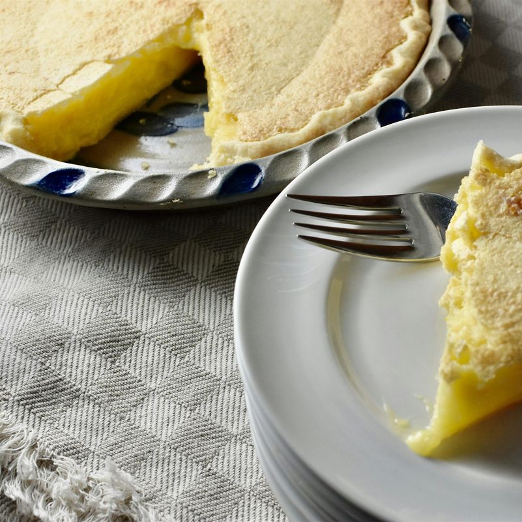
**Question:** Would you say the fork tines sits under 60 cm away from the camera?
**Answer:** Yes

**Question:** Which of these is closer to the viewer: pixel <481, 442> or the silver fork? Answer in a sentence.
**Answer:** Of pixel <481, 442> and the silver fork, the one in front from the camera's view is pixel <481, 442>.

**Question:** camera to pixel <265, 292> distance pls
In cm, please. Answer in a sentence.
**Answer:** Seen from the camera, pixel <265, 292> lies at a depth of 39.8 cm.

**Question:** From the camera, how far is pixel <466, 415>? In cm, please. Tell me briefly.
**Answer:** The range from the camera to pixel <466, 415> is 36.7 cm.

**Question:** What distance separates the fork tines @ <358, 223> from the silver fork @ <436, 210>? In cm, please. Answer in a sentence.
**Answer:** The distance of the fork tines @ <358, 223> from the silver fork @ <436, 210> is about 3.3 cm.

